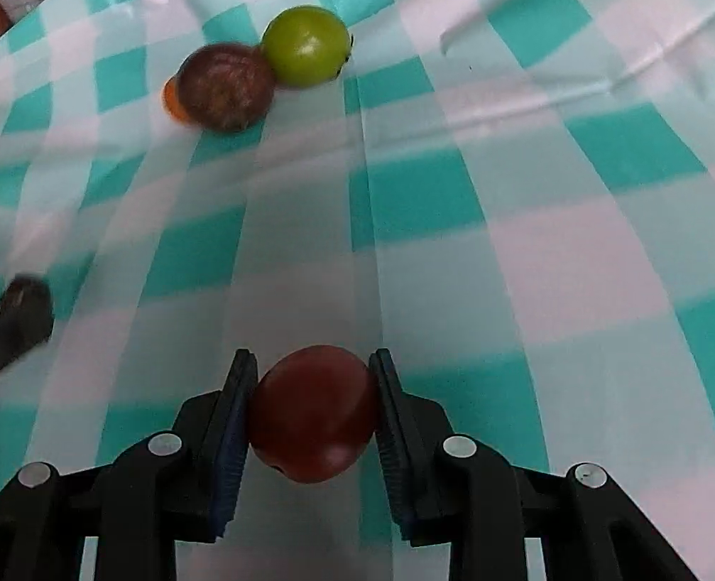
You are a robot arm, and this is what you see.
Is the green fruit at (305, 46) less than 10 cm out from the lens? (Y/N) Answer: N.
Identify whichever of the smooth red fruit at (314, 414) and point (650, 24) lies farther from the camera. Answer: Point (650, 24).
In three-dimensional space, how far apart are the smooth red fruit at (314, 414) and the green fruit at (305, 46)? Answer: 24.5 cm.
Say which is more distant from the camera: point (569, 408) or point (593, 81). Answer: Point (593, 81).
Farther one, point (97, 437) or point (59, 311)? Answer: Point (59, 311).
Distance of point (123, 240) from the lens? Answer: 24.4 cm.
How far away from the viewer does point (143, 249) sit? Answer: 23.0 cm.
